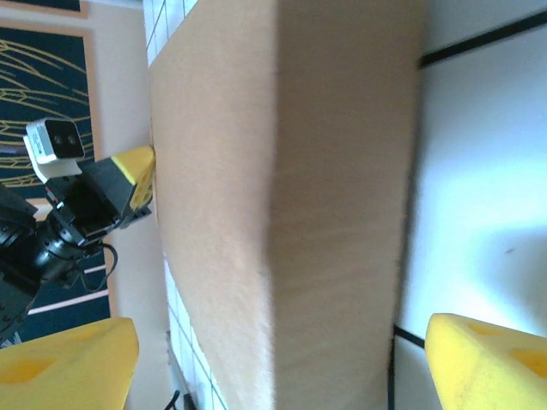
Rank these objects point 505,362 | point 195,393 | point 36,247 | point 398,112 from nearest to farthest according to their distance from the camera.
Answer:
point 505,362
point 398,112
point 36,247
point 195,393

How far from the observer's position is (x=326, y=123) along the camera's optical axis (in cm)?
9.9

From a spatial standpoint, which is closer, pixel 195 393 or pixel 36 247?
pixel 36 247

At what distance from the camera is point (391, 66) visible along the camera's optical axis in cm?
10.5

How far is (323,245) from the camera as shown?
10.7 cm

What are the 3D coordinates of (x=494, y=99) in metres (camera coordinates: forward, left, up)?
(0.095, -0.062, 0.030)

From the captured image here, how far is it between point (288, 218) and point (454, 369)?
56 mm

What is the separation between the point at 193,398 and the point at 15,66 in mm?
663

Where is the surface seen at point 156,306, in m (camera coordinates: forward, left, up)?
(0.744, 0.258, -0.225)

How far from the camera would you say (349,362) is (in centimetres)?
12.4

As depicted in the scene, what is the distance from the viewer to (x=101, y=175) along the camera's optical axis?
12.84 inches

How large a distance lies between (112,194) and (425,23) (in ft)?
0.996

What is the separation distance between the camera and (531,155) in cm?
8.8

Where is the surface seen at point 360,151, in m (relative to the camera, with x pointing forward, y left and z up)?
(0.106, -0.027, 0.017)

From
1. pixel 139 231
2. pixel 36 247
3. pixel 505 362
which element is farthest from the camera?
pixel 139 231

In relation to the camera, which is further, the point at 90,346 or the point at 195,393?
the point at 195,393

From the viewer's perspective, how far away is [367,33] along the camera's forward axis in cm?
9.8

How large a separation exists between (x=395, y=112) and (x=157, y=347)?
2.627 ft

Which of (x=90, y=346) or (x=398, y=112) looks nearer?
(x=90, y=346)

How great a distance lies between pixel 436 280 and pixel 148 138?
687mm

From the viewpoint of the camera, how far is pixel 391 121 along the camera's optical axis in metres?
0.109

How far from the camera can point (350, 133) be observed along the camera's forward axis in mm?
103
